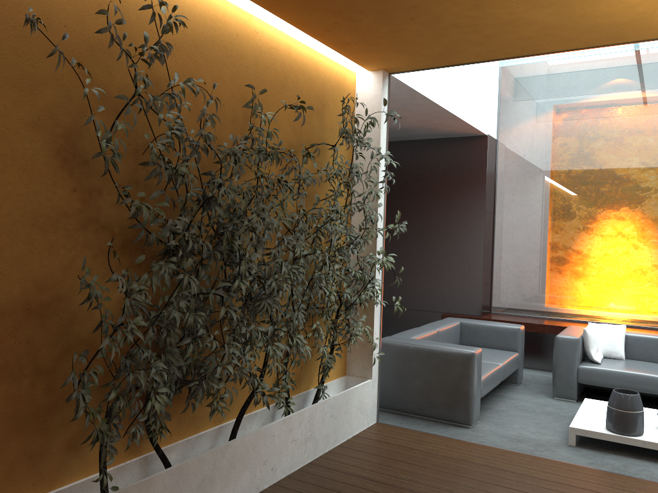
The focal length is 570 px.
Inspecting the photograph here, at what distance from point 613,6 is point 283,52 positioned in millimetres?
2081

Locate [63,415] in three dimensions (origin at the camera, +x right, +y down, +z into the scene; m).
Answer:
(-1.21, 0.77, 2.60)

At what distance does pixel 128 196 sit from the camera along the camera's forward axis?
2702 millimetres

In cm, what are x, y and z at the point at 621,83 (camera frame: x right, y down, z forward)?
(366, -204, 712)

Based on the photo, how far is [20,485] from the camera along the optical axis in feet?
8.02

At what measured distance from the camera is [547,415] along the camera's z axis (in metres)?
5.28

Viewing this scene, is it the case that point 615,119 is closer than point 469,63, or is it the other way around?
point 469,63

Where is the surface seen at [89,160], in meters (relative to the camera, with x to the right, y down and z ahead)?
(-1.12, -0.41, 2.67)

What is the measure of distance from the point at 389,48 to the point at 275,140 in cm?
114

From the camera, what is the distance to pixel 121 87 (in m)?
2.81

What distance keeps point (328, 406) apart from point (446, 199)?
4.34 meters

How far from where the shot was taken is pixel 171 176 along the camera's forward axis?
2.71 meters

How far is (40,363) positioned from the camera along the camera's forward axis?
2.50 metres

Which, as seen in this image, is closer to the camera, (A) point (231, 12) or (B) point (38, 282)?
(B) point (38, 282)

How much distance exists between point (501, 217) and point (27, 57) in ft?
21.6

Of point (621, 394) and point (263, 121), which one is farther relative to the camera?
point (621, 394)

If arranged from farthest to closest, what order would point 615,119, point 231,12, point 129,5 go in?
point 615,119
point 231,12
point 129,5

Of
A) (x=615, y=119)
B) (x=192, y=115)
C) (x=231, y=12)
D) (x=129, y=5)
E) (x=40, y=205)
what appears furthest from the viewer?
(x=615, y=119)

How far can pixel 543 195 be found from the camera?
7586 millimetres

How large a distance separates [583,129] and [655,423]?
13.3 feet

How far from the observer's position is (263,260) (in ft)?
11.7

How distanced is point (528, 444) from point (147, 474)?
2.96 m

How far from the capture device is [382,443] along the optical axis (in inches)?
172
